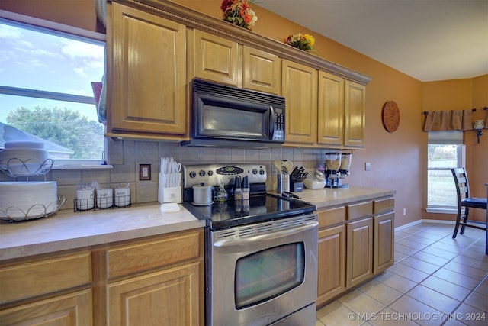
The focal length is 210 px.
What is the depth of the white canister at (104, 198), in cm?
134.9
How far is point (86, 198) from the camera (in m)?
1.30
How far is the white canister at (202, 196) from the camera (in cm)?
144.5
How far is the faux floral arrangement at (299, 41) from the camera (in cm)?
196.4
